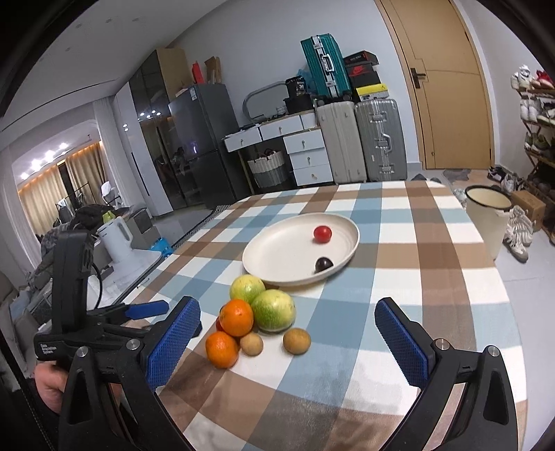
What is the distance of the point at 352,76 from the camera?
1.319m

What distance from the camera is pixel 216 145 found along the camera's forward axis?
6.435ft

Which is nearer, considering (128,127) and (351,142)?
(351,142)

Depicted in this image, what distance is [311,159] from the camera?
176.6cm

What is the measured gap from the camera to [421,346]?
0.207ft

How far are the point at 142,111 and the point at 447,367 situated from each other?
344.0cm

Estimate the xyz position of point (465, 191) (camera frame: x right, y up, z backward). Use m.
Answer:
(0.784, 0.217, -0.676)

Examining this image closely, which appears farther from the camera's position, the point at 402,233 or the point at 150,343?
the point at 402,233

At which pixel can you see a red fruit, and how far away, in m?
(322, 234), 0.360 m

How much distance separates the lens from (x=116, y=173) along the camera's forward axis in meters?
2.501

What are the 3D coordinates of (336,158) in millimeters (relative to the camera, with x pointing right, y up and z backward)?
(417, 692, -1670)

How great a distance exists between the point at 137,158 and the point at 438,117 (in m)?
4.026

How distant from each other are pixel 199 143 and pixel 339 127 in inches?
57.72

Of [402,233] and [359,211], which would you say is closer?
[402,233]

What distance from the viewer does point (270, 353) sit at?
21.4cm

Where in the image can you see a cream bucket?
[487,215]

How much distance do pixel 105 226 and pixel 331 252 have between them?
1.183m

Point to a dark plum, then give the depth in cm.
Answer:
(323, 264), 28.4 cm

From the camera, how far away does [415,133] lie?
1660mm

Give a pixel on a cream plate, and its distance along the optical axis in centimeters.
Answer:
[281, 253], 37.8 centimeters

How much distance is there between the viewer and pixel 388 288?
245 mm
